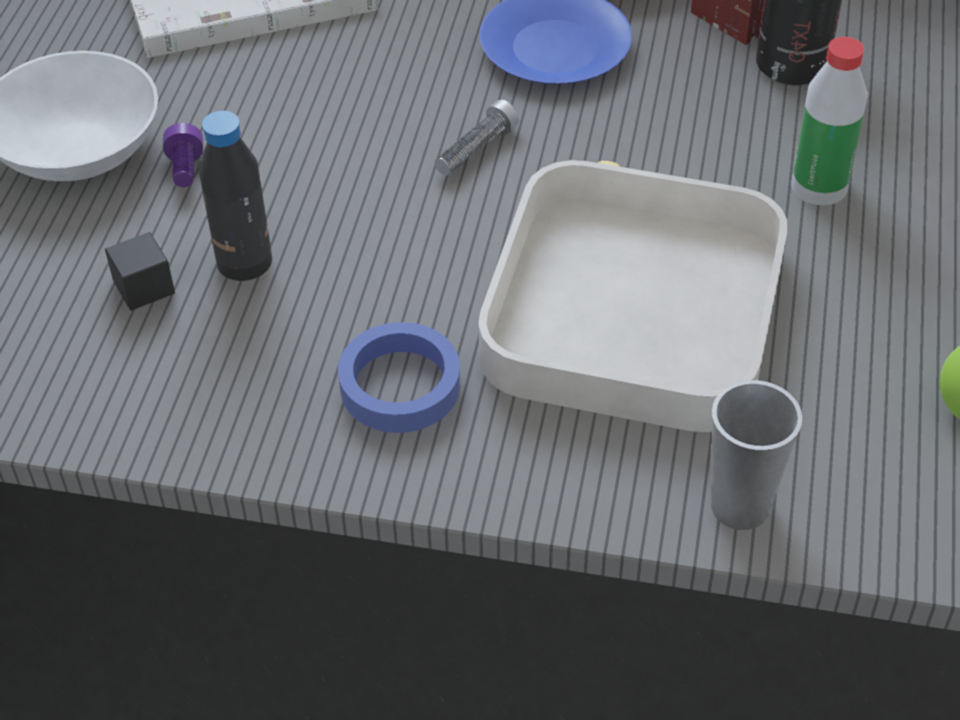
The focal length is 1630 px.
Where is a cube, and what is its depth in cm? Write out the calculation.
Location: (140, 271)
Edges: (128, 240), (152, 301)
Apparent size = √((152 − 128)² + (301 − 240)²) = 66 px
Physical size ≈ 5.7 cm
Distance from the camera = focal length × physical size ÷ apparent size = 1630 × 5.7 ÷ 66 = 140.8 cm
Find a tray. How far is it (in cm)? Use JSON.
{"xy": [632, 293], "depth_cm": 142.7}
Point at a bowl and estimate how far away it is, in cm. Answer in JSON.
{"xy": [74, 114], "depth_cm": 159.1}
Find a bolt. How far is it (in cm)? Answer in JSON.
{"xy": [183, 151], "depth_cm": 152.0}
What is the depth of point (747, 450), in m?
1.175
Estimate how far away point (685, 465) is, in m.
1.306
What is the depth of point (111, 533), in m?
2.273
